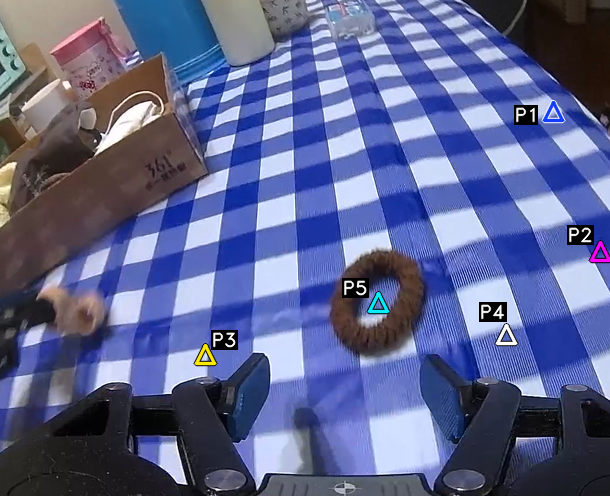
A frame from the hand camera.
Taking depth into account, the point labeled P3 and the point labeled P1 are 31 centimetres apart.
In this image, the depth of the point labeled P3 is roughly 22 centimetres.
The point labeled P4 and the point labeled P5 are 7 centimetres apart.
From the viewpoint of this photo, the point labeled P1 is 27 centimetres away.
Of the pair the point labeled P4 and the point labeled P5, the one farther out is the point labeled P5.
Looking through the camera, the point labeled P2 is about 18 centimetres away.
